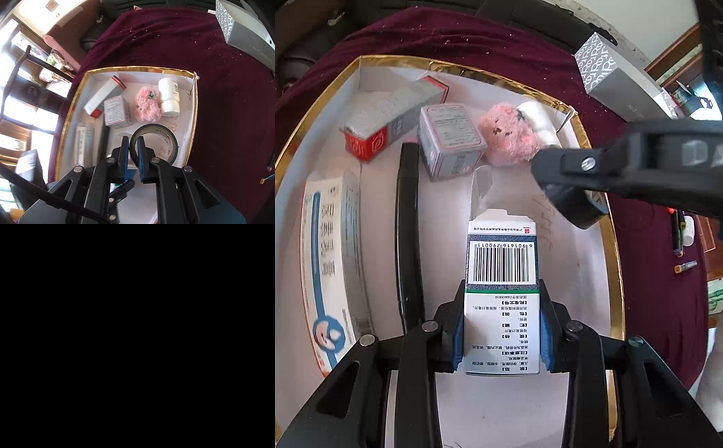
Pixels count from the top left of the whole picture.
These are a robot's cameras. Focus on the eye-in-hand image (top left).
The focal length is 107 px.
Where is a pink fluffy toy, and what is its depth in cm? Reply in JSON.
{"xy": [147, 106], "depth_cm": 15.4}
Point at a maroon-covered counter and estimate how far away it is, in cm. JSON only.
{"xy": [214, 86], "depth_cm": 15.2}
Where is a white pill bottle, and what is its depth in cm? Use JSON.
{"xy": [169, 96], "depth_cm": 14.9}
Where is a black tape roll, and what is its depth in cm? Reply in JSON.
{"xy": [154, 139], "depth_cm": 16.2}
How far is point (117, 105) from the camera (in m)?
0.170
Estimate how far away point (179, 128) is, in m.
0.156
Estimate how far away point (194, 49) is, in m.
0.183
